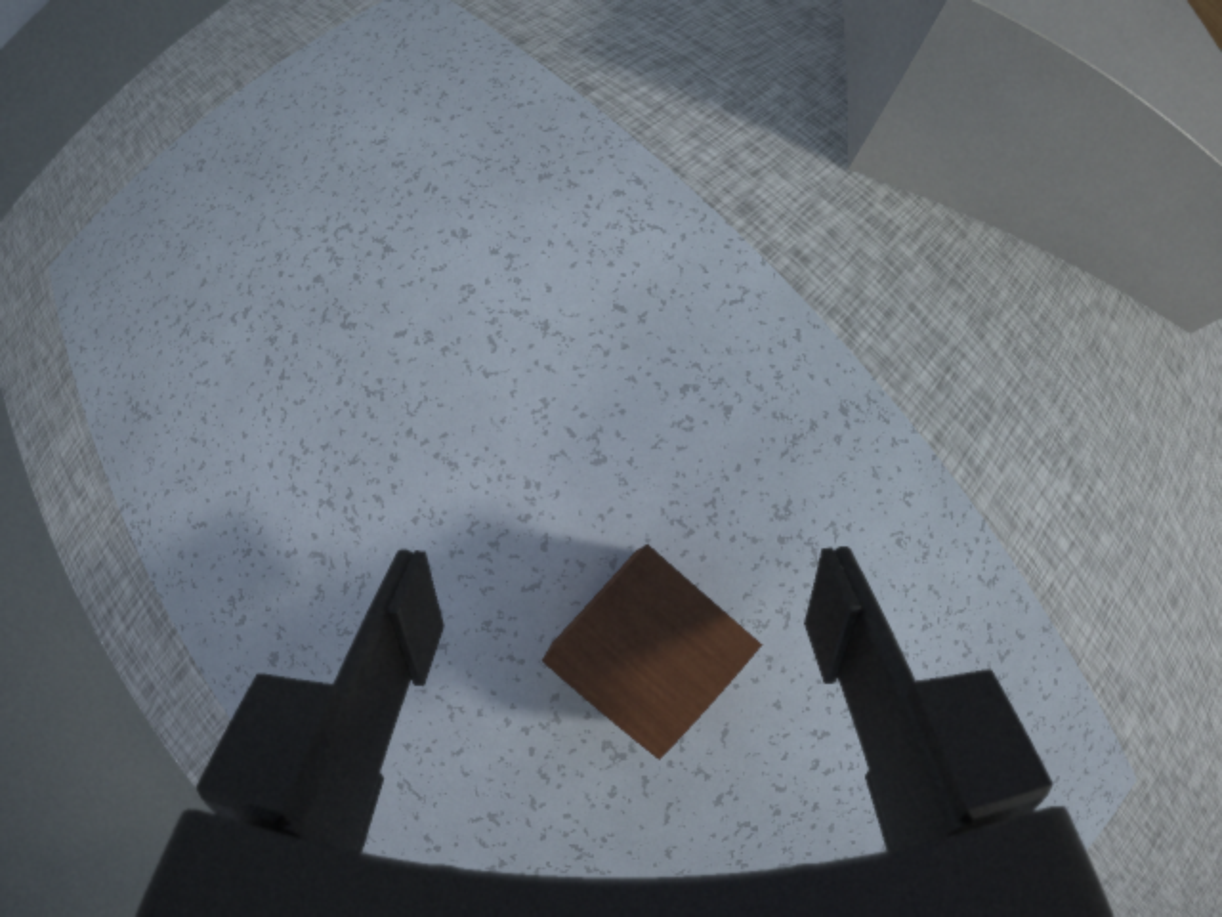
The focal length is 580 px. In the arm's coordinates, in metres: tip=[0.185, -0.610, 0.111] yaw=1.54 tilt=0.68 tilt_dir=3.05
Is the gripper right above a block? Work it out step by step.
Block: pixel (652, 652)
Where the gripper would land if it went straight down: (619, 590)
Error right in the picture ~ 0.007 m
Error up in the picture ~ -0.015 m
Picture right, in the arm's axes = (cos(yaw), sin(yaw)) = (cos(1.54), sin(1.54)) = (0.031, 1.000)
Picture up, in the arm's axes = (-sin(yaw), cos(yaw)) = (-1.000, 0.031)
Move = error right * picture right + error up * picture up = 0.007 * (0.031, 1.000) + (-0.015) * (-1.000, 0.031) = (0.015, 0.007) m
New position = tip + move = (0.185, -0.610) + (0.015, 0.007) = (0.200, -0.603) m
Distance to move = sqrt(0.015**2 + 0.007**2) = 0.017 m
Lined up (within 0.02 m)? 0.017 < 0.02, so yes
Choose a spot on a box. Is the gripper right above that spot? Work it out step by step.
Box: pixel (1054, 130)
Where the gripper would land if it went straight down: (619, 590)
Error right in the picture ~ 0.153 m
Error up in the picture ~ 0.143 m
Picture right, in the arm's axes = (cos(yaw), sin(yaw)) = (cos(1.54), sin(1.54)) = (0.031, 1.000)
Picture up, in the arm's axes = (-sin(yaw), cos(yaw)) = (-1.000, 0.031)
Move = error right * picture right + error up * picture up = 0.153 * (0.031, 1.000) + 0.143 * (-1.000, 0.031) = (-0.138, 0.157) m
New position = tip + move = (0.185, -0.610) + (-0.138, 0.157) = (0.047, -0.453) m
Distance to move = sqrt((-0.138)**2 + 0.157**2) = 0.209 m
Lined up (within 0.02 m)? 0.209 >= 0.02, so no
